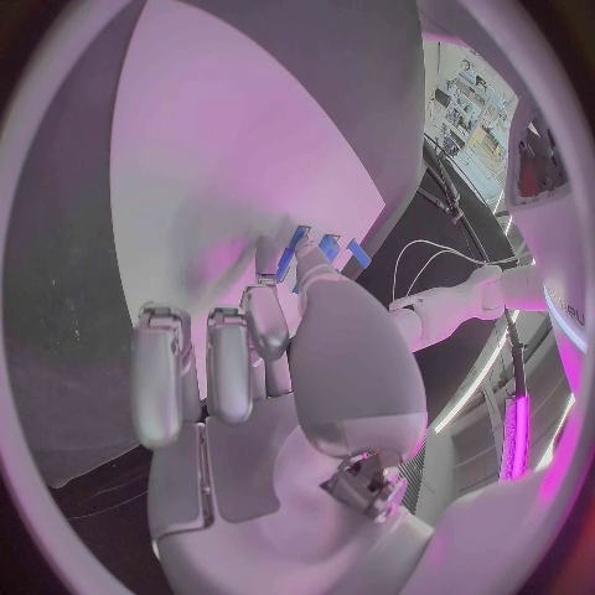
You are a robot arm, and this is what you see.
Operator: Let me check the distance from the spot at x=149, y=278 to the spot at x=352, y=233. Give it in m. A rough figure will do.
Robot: Straight line: 0.27 m.
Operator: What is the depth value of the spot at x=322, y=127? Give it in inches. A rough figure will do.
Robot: 3 in.
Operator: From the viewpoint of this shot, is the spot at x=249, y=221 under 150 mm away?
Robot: yes
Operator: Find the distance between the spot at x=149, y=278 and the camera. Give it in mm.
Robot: The spot at x=149, y=278 sits about 72 mm away.
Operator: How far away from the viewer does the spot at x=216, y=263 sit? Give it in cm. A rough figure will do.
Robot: I'd estimate 11 cm.
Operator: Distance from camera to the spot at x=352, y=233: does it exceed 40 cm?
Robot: no
